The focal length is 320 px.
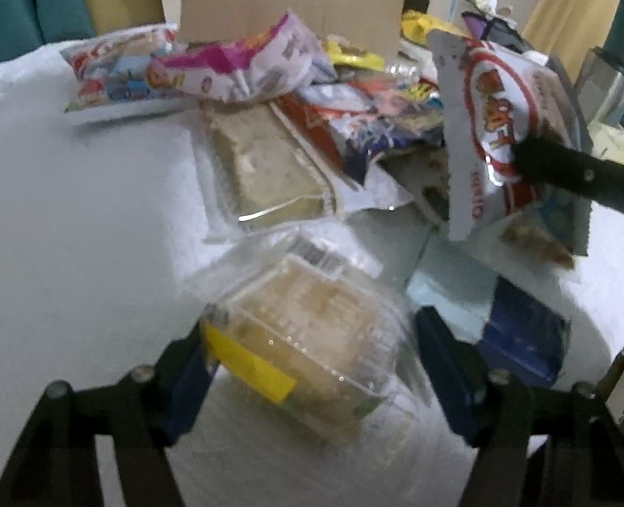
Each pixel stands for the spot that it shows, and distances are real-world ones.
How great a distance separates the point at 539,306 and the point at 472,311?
0.180ft

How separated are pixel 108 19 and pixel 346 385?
53.1 centimetres

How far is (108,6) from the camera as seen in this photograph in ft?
0.93

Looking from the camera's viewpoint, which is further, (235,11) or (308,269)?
(235,11)

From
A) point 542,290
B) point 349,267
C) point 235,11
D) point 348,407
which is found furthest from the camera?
point 235,11

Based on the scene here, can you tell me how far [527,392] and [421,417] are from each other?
72mm

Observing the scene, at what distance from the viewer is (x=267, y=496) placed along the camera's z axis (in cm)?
9.7

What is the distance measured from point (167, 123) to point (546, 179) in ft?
0.80

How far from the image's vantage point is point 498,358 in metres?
0.13

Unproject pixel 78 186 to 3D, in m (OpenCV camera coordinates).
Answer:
(-0.150, -0.040, 0.164)

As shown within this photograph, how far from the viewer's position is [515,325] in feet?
0.47

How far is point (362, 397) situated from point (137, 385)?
6.5 cm

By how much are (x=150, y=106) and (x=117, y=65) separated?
1.81 inches

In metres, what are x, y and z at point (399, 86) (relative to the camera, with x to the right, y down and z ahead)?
(0.067, -0.127, 0.216)

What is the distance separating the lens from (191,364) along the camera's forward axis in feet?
0.27

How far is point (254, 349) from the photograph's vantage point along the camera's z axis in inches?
3.59

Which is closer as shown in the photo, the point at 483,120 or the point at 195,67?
the point at 483,120

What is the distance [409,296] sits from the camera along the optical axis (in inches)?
5.69

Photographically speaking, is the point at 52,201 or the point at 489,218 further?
the point at 52,201

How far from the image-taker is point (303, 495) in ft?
0.33

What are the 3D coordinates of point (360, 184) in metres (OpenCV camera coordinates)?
(0.025, -0.036, 0.163)

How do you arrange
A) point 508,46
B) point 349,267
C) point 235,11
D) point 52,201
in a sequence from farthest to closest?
point 508,46, point 235,11, point 52,201, point 349,267

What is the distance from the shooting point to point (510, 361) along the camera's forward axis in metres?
0.13
